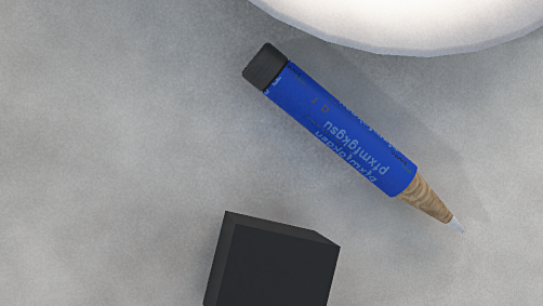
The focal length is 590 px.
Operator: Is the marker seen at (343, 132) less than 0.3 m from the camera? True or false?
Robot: True.
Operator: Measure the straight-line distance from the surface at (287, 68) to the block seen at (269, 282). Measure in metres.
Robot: 0.075 m.
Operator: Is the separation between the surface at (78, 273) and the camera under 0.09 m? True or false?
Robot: False.
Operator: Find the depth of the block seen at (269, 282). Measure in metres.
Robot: 0.189 m.
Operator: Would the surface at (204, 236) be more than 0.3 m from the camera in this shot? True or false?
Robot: False.
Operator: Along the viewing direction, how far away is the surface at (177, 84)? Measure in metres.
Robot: 0.218 m.
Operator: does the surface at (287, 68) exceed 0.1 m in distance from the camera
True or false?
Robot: True.
